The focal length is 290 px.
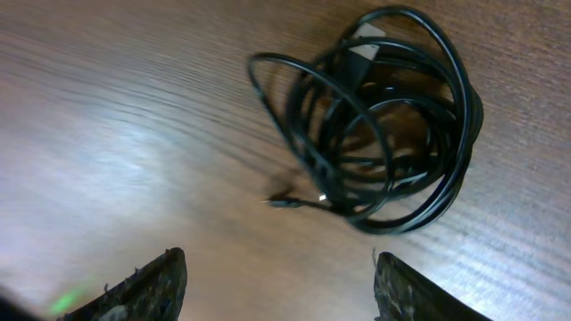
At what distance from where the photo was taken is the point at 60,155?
233 millimetres

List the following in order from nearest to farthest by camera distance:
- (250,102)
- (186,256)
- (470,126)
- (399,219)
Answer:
(470,126) → (399,219) → (250,102) → (186,256)

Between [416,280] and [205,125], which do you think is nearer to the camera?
[416,280]

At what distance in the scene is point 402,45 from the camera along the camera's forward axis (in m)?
0.123

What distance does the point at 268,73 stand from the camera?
0.515ft

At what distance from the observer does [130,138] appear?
0.667ft

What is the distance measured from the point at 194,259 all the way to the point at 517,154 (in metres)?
0.217

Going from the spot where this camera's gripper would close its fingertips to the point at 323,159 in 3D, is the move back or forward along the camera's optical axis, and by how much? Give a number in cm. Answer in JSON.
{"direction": "forward", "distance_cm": 5.2}

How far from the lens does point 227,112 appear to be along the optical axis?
6.81 inches

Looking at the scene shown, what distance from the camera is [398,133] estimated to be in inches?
5.77

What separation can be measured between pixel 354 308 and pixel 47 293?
33.9 centimetres

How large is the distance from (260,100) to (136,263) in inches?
7.53

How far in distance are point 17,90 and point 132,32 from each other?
125 millimetres

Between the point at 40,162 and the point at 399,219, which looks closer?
the point at 399,219

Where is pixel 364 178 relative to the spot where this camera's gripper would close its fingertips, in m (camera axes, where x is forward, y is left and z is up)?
(0.065, -0.045, 0.024)

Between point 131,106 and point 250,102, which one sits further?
point 131,106

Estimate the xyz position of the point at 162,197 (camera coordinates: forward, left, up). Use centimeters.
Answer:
(21.4, 8.9, -2.8)

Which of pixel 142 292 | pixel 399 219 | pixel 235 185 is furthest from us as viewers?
pixel 235 185

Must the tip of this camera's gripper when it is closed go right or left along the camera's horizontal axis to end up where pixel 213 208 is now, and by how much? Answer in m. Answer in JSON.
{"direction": "left", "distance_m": 0.048}

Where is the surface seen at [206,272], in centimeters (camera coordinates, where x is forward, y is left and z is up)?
(22.8, 6.0, -8.9)

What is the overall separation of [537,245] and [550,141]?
5.5 cm

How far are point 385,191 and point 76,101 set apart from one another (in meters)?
0.217

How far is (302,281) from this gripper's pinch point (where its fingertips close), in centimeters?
11.8

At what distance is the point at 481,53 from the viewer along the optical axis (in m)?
0.125

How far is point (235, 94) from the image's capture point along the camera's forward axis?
6.60 inches

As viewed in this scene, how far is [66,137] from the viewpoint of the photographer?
223 millimetres

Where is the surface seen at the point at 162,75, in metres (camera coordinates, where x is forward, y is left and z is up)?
(0.178, 0.074, 0.052)
